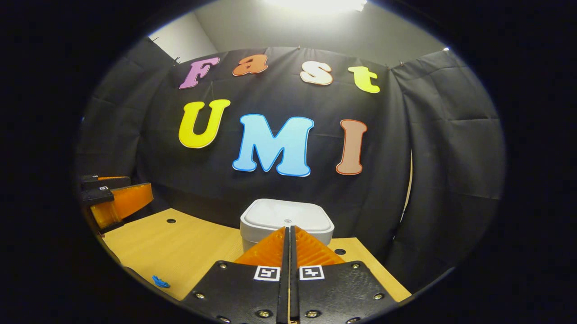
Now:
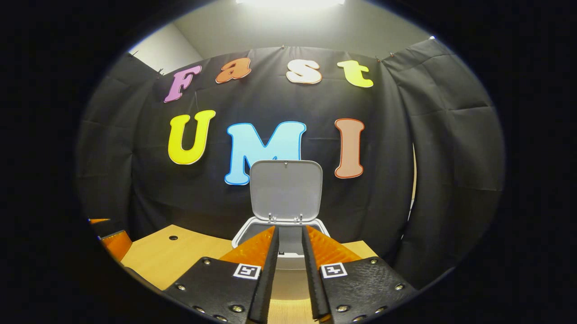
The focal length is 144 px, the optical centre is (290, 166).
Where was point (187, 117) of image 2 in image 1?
[202, 104]
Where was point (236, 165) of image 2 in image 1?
[245, 152]
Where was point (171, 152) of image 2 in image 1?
[182, 136]
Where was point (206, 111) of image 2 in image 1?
[221, 100]
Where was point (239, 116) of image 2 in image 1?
[252, 108]
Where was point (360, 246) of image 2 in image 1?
[353, 243]
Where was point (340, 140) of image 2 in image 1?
[344, 138]
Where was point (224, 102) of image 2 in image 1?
[239, 94]
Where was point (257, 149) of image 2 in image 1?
[266, 139]
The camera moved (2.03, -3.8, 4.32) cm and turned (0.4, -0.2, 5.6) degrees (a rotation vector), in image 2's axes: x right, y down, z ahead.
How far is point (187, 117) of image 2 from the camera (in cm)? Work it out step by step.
Same point in image 1: (202, 104)
Lens distortion: too large to triangulate
Depth ~ 55.9 cm
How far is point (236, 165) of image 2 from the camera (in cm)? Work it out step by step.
Same point in image 1: (245, 152)
Lens distortion: small
Corrected for the turn = (245, 152) rotated by (-0.4, 0.2, -5.6) degrees = (244, 157)
Disparity in x = 244 - 236 = 8 px, too small to triangulate
Depth ~ 57.0 cm
